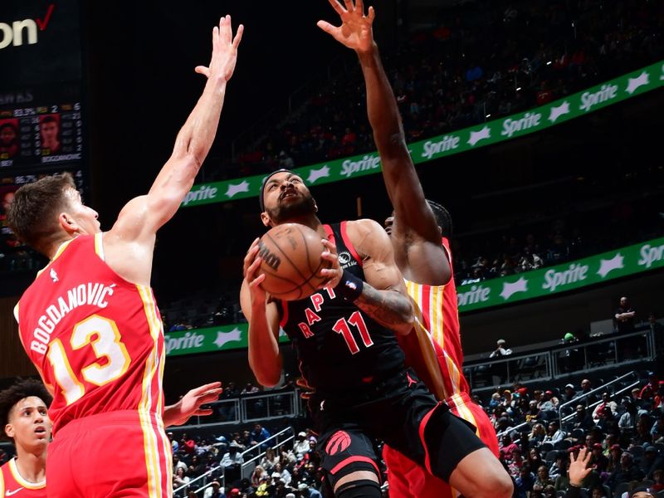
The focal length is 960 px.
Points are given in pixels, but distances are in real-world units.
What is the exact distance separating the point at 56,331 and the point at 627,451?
33.1ft

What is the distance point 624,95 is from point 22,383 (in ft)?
60.6

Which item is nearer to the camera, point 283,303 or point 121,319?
point 121,319

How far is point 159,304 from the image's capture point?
98.9ft

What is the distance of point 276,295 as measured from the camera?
4484mm

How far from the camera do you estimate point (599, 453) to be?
12422 millimetres

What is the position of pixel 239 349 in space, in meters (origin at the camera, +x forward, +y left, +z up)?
(26.22, 2.54, -2.77)

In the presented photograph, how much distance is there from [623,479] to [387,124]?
7.97 m

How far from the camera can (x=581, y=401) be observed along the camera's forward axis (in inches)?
625

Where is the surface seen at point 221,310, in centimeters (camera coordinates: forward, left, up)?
(2719, 315, -176)

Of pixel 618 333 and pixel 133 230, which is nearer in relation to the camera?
pixel 133 230

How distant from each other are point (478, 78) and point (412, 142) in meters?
3.12

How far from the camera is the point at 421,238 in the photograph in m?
5.42

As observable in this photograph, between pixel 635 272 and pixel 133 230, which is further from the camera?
pixel 635 272

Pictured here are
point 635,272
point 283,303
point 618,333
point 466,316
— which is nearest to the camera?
point 283,303

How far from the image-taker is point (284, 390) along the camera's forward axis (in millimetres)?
22188

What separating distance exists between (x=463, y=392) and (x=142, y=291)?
2.12 meters

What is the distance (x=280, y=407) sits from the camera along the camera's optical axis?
22.3 meters

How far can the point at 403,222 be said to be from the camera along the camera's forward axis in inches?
211

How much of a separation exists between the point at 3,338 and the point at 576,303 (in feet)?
52.8

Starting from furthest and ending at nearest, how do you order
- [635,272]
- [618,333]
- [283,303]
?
[635,272] → [618,333] → [283,303]

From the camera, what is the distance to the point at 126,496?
373 cm

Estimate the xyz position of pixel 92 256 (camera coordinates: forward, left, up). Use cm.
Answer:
(409, 103, -3)
